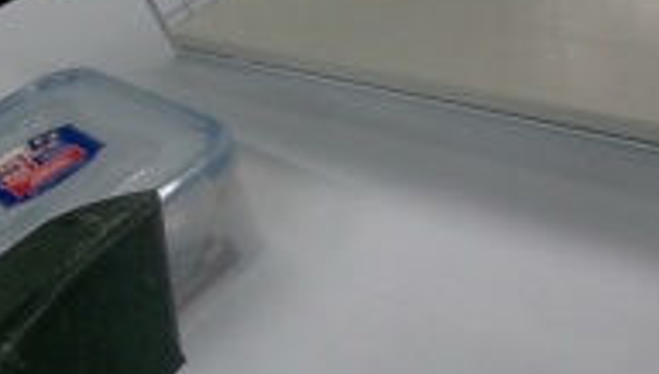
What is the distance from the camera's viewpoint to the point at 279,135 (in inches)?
13.56

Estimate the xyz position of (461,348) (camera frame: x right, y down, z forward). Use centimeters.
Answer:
(4.0, 4.9, 22.1)

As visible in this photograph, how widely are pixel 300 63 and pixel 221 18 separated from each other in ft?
0.26

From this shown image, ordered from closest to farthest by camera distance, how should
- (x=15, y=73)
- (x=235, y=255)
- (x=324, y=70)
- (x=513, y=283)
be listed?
(x=513, y=283)
(x=235, y=255)
(x=324, y=70)
(x=15, y=73)

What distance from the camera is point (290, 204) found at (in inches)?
11.96

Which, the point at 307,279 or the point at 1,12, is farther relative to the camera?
the point at 1,12

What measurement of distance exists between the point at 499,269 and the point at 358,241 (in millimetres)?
56

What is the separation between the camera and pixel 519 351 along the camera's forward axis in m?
0.21

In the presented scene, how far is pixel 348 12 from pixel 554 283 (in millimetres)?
211

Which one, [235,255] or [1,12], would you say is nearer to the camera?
[235,255]

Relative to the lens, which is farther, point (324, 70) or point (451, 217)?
point (324, 70)

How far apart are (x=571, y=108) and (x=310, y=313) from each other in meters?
0.12

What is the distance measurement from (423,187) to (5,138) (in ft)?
0.53

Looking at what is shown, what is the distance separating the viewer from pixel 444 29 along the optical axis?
348mm

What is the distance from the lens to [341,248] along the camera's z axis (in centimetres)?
27.3

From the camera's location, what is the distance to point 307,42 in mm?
377

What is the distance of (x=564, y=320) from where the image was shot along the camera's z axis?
0.21 m

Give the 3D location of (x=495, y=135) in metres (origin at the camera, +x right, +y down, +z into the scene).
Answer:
(0.067, -0.021, 0.294)

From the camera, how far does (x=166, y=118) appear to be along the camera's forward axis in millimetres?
296

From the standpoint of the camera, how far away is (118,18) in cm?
51.0

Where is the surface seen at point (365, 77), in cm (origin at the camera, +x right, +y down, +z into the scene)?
(1.8, -5.0, 34.3)

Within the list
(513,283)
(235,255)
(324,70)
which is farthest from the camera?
(324,70)

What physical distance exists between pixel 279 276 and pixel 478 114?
0.11 m
